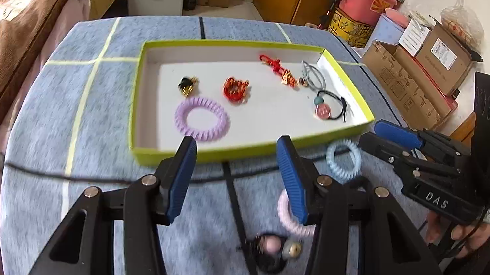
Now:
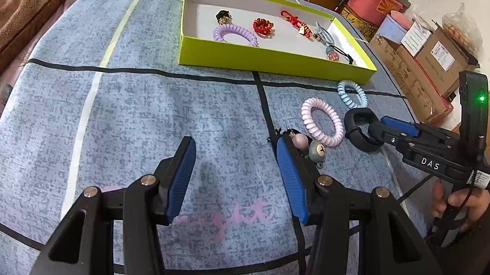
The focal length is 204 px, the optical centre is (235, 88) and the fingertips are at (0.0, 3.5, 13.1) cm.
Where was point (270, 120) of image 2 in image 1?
[240, 222]
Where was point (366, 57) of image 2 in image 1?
[362, 100]
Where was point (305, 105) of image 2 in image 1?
[281, 199]
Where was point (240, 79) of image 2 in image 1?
[206, 176]
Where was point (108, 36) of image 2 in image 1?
[68, 131]
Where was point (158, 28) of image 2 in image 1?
[116, 113]
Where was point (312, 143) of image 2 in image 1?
[285, 244]
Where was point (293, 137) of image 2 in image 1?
[263, 245]
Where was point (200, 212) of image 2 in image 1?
out of view
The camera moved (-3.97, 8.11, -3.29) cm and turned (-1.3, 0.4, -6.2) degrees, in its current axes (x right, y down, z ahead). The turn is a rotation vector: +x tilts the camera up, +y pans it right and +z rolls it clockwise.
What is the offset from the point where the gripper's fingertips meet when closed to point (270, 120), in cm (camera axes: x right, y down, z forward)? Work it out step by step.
Same point in image 1: (240, 222)
Lens distortion: too large to triangulate
Depth ≈ 18.0 cm
Right of the camera = (x - centre x) · depth / focal length = (270 - 235) · 18.0 / 204 = 3.1 cm
Down from the camera = (y - centre y) · depth / focal length = (120 - 88) · 18.0 / 204 = 2.8 cm
From the fingertips = (right, down, depth) - fingertips = (3.1, 2.8, 18.0) - (0.0, 3.5, 13.1) = (3.1, -0.7, 4.9) cm
If I closed now, would that point be between the fingertips? no
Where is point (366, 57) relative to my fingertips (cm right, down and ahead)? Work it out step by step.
Same point in image 1: (362, 100)
Lens distortion: too large to triangulate
Depth ≈ 27.4 cm
Right of the camera ≈ 21.0 cm
Down from the camera ≈ -5.0 cm
From the fingertips = (right, down, depth) - fingertips = (21.0, -5.0, 27.4) - (0.0, 3.5, 13.1) = (21.0, -8.5, 14.3) cm
If I closed now, would that point be between the fingertips? no
